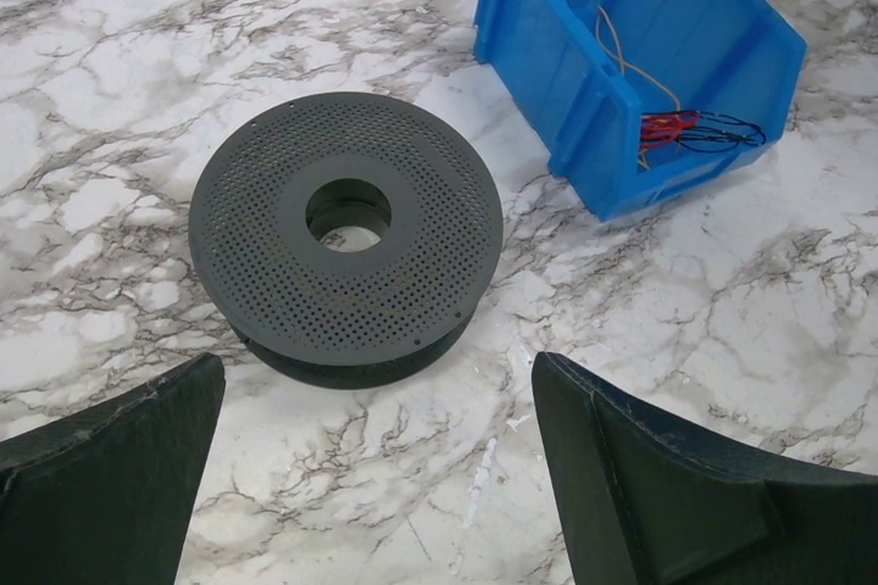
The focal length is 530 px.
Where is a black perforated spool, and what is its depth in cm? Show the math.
Location: (345, 159)
Opposite edges: (260, 115), (439, 353)
Span in pixels = √((439 − 260)² + (353 − 115)²) = 298 px
Physical span ≈ 20.5 cm
Distance = focal length × physical span / span in pixels = 530 × 20.5 / 298 = 36.5 cm
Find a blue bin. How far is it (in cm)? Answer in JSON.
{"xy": [718, 48], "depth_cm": 40.7}
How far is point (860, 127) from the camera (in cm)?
48.5
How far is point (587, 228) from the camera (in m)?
0.423
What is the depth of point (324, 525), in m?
0.327
